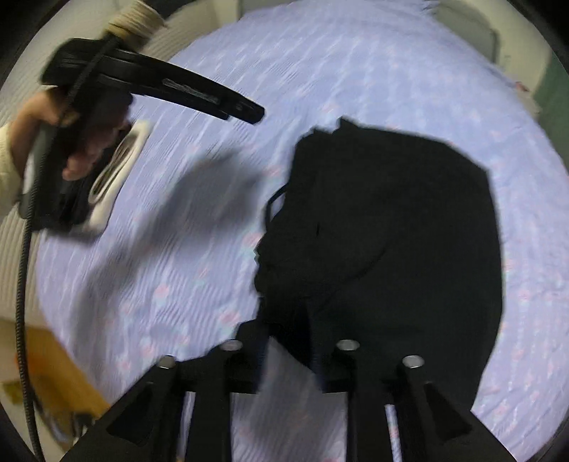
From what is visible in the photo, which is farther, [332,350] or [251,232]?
[251,232]

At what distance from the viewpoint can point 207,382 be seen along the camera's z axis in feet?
0.185

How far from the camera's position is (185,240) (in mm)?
252

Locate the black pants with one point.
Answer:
(384, 231)

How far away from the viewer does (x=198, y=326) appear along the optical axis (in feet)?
0.716

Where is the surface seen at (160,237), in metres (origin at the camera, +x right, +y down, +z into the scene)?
(-0.169, -0.011, 0.259)

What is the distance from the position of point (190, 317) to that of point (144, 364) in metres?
0.106

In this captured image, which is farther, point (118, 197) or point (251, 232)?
point (118, 197)

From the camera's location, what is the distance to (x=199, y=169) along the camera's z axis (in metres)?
0.284

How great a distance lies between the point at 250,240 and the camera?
239 millimetres

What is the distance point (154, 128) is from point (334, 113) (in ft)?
1.175

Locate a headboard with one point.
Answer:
(466,28)

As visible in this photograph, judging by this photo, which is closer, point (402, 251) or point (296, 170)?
point (402, 251)

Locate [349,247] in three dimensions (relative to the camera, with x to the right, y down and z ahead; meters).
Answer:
(0.054, 0.002, 0.184)

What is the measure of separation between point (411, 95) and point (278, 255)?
401mm

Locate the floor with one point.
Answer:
(53,372)

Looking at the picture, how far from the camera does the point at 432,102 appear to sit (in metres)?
0.292

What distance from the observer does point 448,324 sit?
0.159 metres

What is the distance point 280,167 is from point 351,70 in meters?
0.315

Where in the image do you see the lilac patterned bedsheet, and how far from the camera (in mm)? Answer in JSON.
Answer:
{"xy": [213, 267], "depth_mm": 237}

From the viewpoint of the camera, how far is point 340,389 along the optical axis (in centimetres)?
6.4
